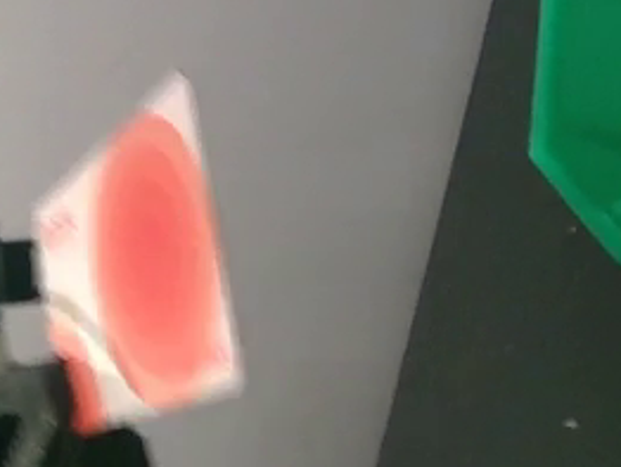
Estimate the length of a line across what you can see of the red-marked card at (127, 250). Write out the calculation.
True size ≈ 5.3 cm
Endpoints: (108, 141), (157, 414)
Apparent size = √((157 - 108)² + (414 - 141)²) = 277 px
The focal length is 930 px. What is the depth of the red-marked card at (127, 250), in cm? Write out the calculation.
Distance = focal length · true size / apparent size = 930 · 5.3 / 277 = 17.8 cm
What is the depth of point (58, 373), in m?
0.21
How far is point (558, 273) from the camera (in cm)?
52.3
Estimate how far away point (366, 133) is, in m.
0.78
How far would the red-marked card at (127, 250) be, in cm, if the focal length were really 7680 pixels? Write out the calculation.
Distance = focal length · true size / apparent size = 7680 · 5.3 / 277 = 146.9 cm
